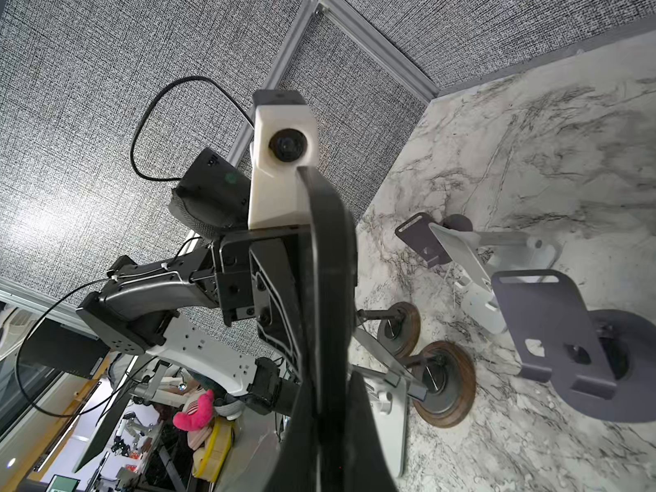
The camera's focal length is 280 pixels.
> For my depth test, please say which of the point at (3, 93) and the point at (164, 346) is the farther object.
point at (3, 93)
> Tell me the distance from the viewpoint to the point at (141, 335). Use millimeters. Digits only.
418
> closer to camera: the point at (406, 81) or the point at (269, 457)?
point at (269, 457)
